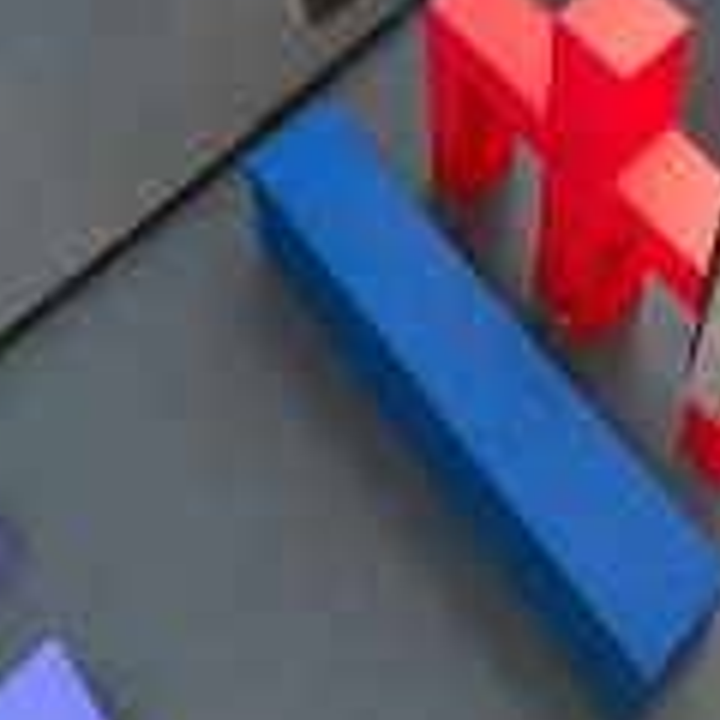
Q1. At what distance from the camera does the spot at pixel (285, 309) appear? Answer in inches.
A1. Depth: 14.5 inches.

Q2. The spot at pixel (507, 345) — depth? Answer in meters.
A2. It's about 0.307 meters away.

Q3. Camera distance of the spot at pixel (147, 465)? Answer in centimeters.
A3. It's 34.3 centimeters away.

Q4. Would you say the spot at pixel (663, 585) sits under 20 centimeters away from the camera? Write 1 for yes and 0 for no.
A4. 0

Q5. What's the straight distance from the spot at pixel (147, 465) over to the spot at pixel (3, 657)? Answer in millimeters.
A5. Just about 65 millimeters.

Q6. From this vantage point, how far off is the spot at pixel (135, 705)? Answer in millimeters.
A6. 304 millimeters, roughly.

